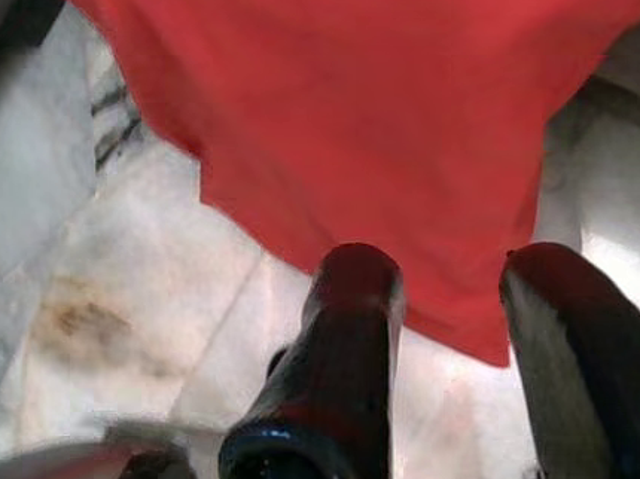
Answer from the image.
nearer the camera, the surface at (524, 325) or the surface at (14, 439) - The surface at (524, 325)
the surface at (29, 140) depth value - 89.5 cm
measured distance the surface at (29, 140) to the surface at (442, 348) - 66.4 cm
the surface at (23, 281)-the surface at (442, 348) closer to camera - The surface at (442, 348)
